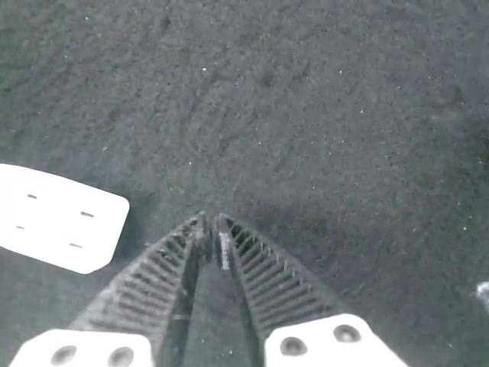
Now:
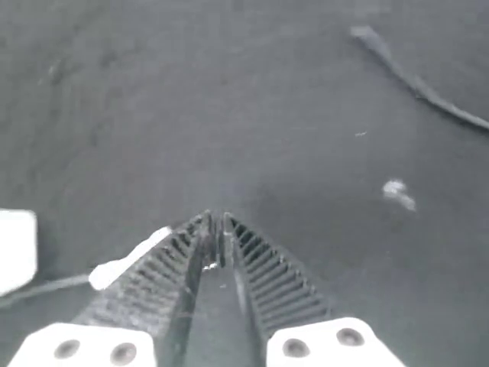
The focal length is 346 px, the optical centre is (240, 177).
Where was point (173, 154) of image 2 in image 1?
[287, 188]
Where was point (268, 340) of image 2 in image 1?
on the gripper
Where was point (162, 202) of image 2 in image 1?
[261, 229]
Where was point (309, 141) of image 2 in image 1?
[417, 219]
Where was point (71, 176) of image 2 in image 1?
[183, 174]
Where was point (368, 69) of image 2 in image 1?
[487, 174]
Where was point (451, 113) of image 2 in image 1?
out of view
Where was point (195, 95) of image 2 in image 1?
[325, 141]
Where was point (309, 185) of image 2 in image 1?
[405, 260]
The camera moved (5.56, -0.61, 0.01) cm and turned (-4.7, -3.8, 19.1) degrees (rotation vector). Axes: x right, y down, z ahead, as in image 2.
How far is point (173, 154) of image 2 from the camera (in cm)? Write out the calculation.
In image 1: (287, 188)
Lens distortion: small
Corrected for the turn = (287, 188) rotated by (4.7, 3.8, -19.1) degrees = (307, 140)
Disparity in x = 307 - 173 = 134 px
Pixels from centre = 307 - 240 = 67 px
Depth = (focal length · move right - pixels from centre · move ahead) / disparity = (346 · 5.56 - 67 · 0.01) / 134 = (1923.76 - 0.67) / 134 = 1923.09 / 134 = 14.4 cm
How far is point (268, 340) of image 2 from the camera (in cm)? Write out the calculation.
In image 1: it moves with the camera, so can't triangulate
Estimated depth ≈ 7.7 cm
